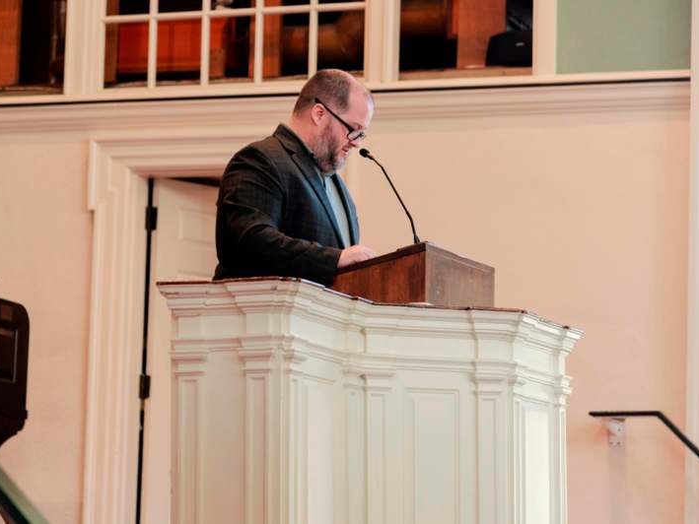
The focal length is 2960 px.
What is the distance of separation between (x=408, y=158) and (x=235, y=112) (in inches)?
37.3

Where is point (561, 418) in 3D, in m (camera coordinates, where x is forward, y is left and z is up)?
(8.84, -0.63, -0.47)

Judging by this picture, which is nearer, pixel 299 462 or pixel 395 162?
pixel 299 462

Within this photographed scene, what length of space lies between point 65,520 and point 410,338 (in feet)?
21.1

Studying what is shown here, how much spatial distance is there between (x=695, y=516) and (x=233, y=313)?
19.5 feet

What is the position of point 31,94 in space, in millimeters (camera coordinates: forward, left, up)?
(15235, 1638, 865)

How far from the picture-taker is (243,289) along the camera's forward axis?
741cm

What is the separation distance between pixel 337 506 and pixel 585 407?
581 centimetres

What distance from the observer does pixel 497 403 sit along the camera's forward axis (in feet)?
26.4

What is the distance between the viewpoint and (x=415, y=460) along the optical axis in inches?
311

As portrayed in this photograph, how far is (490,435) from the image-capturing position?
798 centimetres

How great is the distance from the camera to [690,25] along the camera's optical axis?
1382 centimetres

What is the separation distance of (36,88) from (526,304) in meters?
3.12

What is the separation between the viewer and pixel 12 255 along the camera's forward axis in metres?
14.7

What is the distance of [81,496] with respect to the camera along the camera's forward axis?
14.2m

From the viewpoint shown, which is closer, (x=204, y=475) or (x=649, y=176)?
(x=204, y=475)

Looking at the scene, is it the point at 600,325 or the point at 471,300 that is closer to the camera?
the point at 471,300

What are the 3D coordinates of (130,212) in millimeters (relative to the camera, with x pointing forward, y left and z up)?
(14658, 1083, 246)

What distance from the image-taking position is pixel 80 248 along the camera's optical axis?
14.6 metres

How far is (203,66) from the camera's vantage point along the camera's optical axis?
1495cm

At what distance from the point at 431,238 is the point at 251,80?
1465 millimetres
